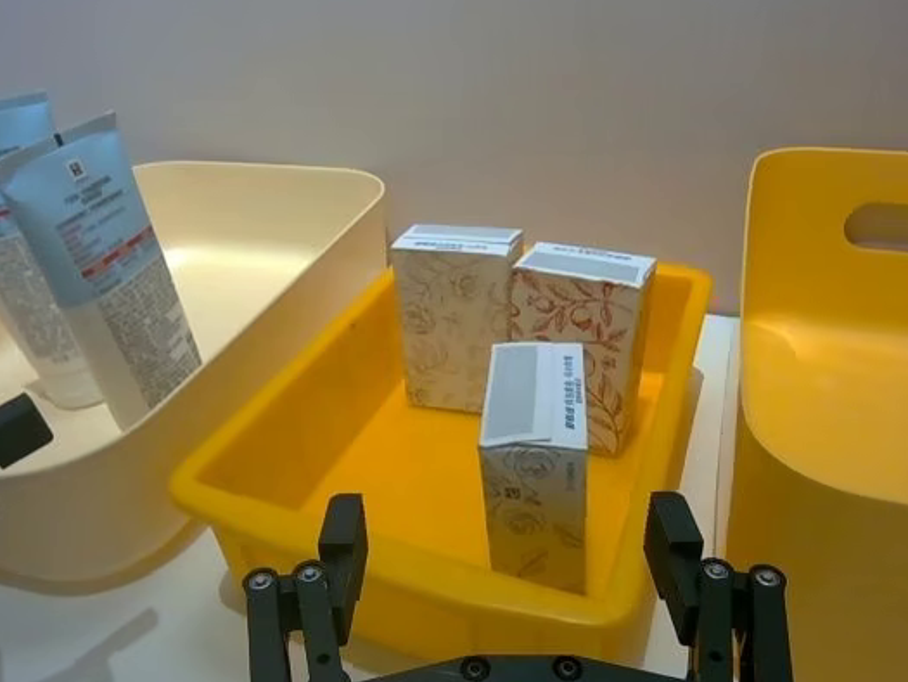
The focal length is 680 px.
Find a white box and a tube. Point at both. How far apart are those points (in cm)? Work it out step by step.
White box: at (535, 412), depth ≈ 22.9 cm
Tube: at (70, 189), depth ≈ 28.4 cm
Difference across the image ≈ 21.1 cm
Depth difference = 28.4 - 22.9 = 5.5 cm
Straight-line distance = √(difference across the image² + depth difference²) = √(21.1² + 5.5²) = 21.8 cm
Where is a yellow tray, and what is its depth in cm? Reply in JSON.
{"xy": [331, 426], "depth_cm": 35.3}
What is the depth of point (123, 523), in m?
0.293
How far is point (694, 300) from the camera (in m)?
0.353
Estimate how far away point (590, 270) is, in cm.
31.3
